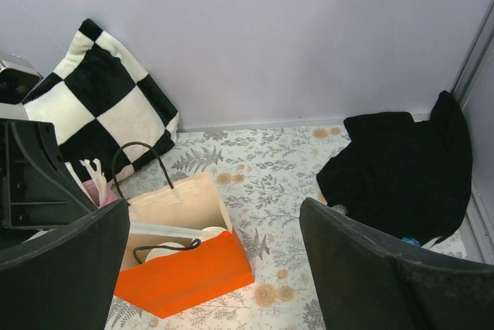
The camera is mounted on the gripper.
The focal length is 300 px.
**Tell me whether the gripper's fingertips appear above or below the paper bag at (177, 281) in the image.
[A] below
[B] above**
B

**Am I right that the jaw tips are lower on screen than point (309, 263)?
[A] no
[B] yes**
A

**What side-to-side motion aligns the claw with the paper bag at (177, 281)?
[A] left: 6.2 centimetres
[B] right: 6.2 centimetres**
A

